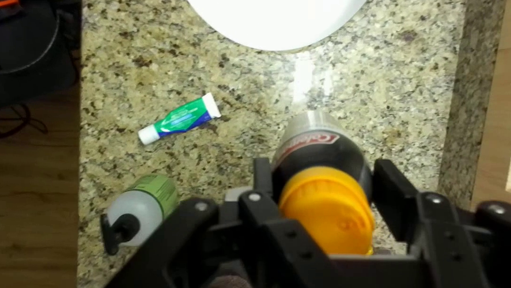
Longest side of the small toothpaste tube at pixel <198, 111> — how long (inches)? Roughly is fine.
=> Probably 5 inches.
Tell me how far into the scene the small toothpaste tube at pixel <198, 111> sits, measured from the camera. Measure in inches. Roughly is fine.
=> It's 20 inches away.
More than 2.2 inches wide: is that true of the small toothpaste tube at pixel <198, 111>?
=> No
